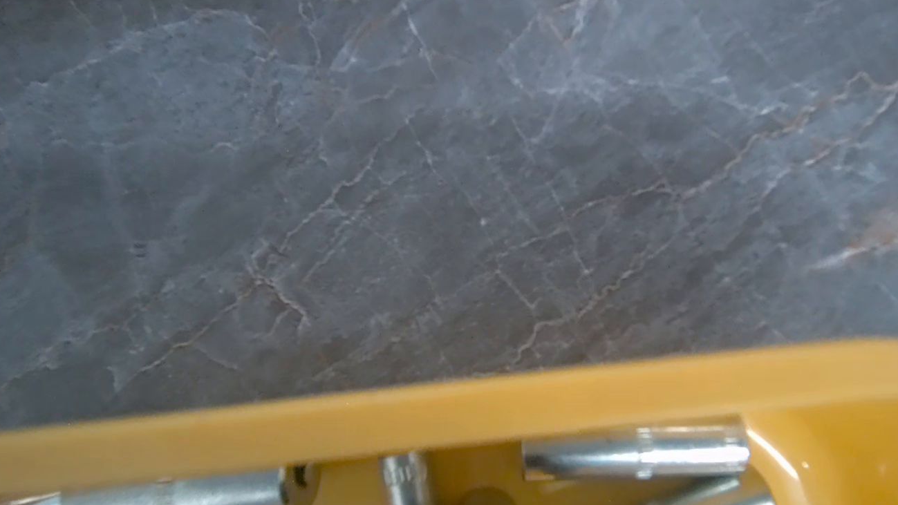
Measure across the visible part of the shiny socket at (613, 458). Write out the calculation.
Real span ≈ 4.7 cm
Edges: (523, 467), (748, 445)
Apparent span = sqrt((748 - 523)^2 + (467 - 445)^2) = 226 px
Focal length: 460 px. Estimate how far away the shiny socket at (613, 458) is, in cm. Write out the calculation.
Distance from the camera = focal length * real span / apparent span = 460 * 4.7 / 226 = 9.6 cm
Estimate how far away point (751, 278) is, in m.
0.11
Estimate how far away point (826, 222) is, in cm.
11.4
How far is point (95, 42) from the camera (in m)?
0.12
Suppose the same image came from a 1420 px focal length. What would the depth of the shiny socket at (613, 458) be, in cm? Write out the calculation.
Distance from the camera = focal length * real span / apparent span = 1420 * 4.7 / 226 = 29.5 cm
